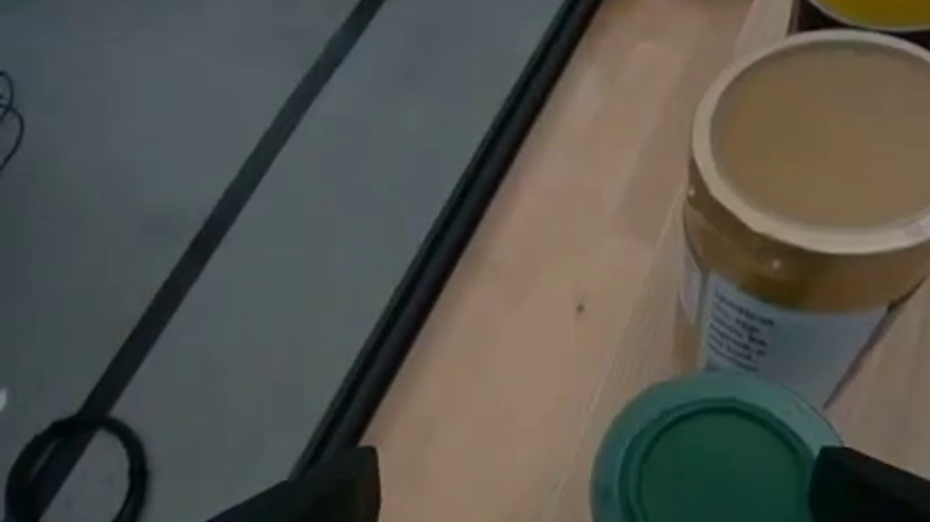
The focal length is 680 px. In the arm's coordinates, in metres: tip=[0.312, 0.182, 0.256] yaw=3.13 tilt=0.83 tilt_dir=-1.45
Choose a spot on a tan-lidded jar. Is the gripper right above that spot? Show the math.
Tan-lidded jar: pixel (839, 179)
Where the gripper would land: (607, 492)
Error right in the image ≈ 0.048 m
Error up in the image ≈ 0.059 m
Image right, in the arm's axes = (cos(yaw), sin(yaw)) = (cos(3.13), sin(3.13)) = (-1.000, 0.012)
Image up, in the arm's axes = (-sin(yaw), cos(yaw)) = (-0.012, -1.000)
Move = error right * image right + error up * image up = 0.048 * (-1.000, 0.012) + 0.059 * (-0.012, -1.000) = (-0.049, -0.058) m
New position = tip + move = (0.312, 0.182) + (-0.049, -0.058) = (0.263, 0.124) m
Length of the move = sqrt((-0.049)^2 + (-0.058)^2) = 0.076 m
Lined up (within 0.02 m)? 0.076 >= 0.02, so no
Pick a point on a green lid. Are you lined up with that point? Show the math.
Green lid: pixel (802, 481)
Where the gripper would land: (607, 492)
Error right in the image ≈ 0.032 m
Error up in the image ≈ -0.001 m
Image right, in the arm's axes = (cos(yaw), sin(yaw)) = (cos(3.13), sin(3.13)) = (-1.000, 0.012)
Image up, in the arm's axes = (-sin(yaw), cos(yaw)) = (-0.012, -1.000)
Move = error right * image right + error up * image up = 0.032 * (-1.000, 0.012) + (-0.001) * (-0.012, -1.000) = (-0.032, 0.001) m
New position = tip + move = (0.312, 0.182) + (-0.032, 0.001) = (0.280, 0.183) m
Length of the move = sqrt((-0.032)^2 + 0.001^2) = 0.032 m
Lined up (within 0.02 m)? 0.032 >= 0.02, so no
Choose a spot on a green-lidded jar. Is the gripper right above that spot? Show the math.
Green-lidded jar: pixel (716, 500)
Where the gripper would land: (607, 492)
Error right in the image ≈ 0.018 m
Error up in the image ≈ -0.003 m
Image right, in the arm's axes = (cos(yaw), sin(yaw)) = (cos(3.13), sin(3.13)) = (-1.000, 0.012)
Image up, in the arm's axes = (-sin(yaw), cos(yaw)) = (-0.012, -1.000)
Move = error right * image right + error up * image up = 0.018 * (-1.000, 0.012) + (-0.003) * (-0.012, -1.000) = (-0.018, 0.003) m
New position = tip + move = (0.312, 0.182) + (-0.018, 0.003) = (0.294, 0.185) m
Length of the move = sqrt((-0.018)^2 + 0.003^2) = 0.018 m
Lined up (within 0.02 m)? 0.018 < 0.02, so yes
